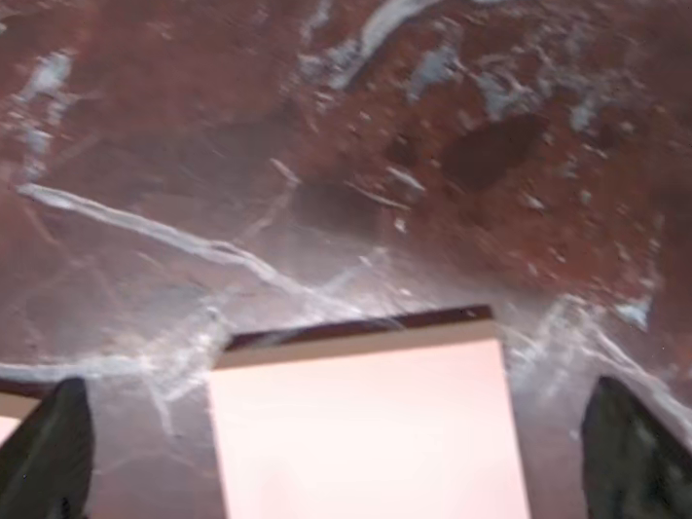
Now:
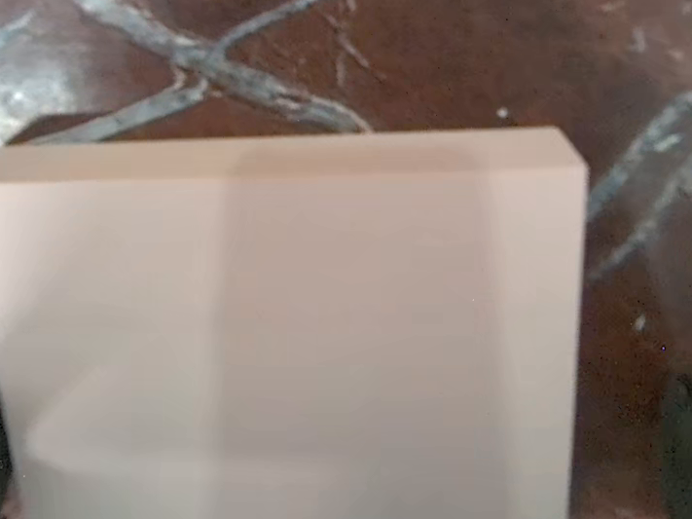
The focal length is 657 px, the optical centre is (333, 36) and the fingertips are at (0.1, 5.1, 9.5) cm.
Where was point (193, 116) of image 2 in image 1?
[316, 328]
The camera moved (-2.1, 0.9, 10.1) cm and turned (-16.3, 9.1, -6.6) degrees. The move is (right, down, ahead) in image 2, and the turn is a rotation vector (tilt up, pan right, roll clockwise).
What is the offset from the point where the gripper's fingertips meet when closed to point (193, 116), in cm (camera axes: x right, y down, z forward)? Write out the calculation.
Match in image 1: (316, 328)
Lens distortion: small
Without the rotation = (316, 328) rotated by (16.3, -9.1, 6.6) degrees = (194, 118)
Parallax in y = 118 - 116 = 2 px, too small to triangulate
Depth by eye: about 9.0 cm
Right of the camera = (x - centre x) * depth / focal length = (193 - 333) * 9.0 / 657 = -1.9 cm
Down from the camera = (y - centre y) * depth / focal length = (116 - 36) * 9.0 / 657 = 1.1 cm
Offset = (right, down, depth) - fingertips = (-1.9, 1.1, 9.0) - (0.1, 5.1, 9.5) = (-2.0, -4.0, -0.5) cm
Between the fingers? no
